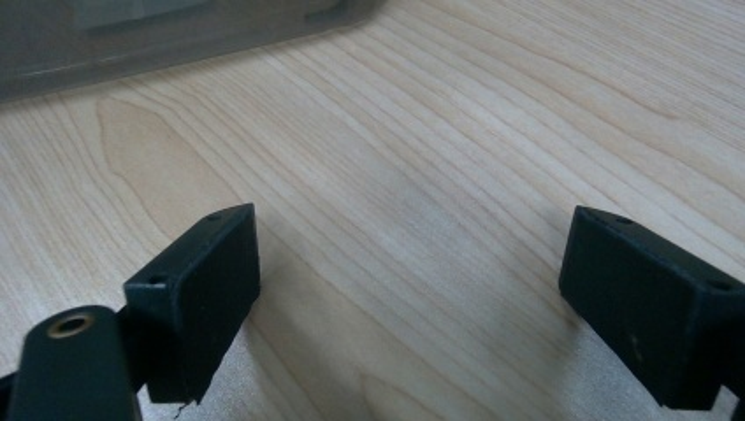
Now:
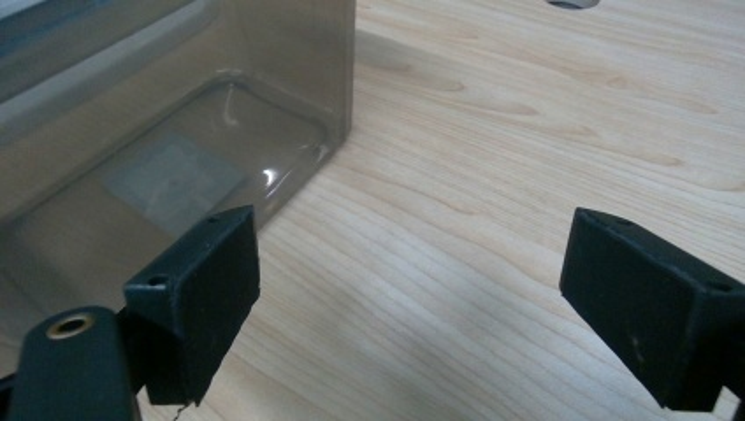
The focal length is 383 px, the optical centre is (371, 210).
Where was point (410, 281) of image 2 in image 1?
[572, 197]
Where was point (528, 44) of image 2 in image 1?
out of view
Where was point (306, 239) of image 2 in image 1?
[414, 111]
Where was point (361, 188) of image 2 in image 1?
[498, 57]
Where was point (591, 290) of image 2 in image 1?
on the gripper
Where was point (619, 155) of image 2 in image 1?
out of view
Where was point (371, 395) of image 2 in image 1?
[505, 356]
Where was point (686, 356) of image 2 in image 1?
on the gripper
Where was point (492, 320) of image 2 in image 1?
hidden
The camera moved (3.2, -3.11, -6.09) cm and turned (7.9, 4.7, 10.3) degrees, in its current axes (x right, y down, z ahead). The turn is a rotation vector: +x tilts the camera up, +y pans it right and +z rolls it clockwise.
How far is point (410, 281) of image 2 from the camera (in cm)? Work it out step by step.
In image 1: (572, 197)
Lens distortion: small
Corrected for the turn = (572, 197) rotated by (-7.9, -4.7, -10.3) degrees = (533, 217)
Parallax in x = 533 - 410 = 123 px
Pixels from centre = 533 - 371 = 162 px
Depth = (focal length * move right - pixels from centre * move ahead) / parallax = (383 * 3.2 - 162 * (-6.09)) / 123 = (1225.6 - (-986.58)) / 123 = 2212.18 / 123 = 18.0 cm
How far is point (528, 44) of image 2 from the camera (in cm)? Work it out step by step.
In image 1: out of view, so can't triangulate
Depth ~ 28.8 cm
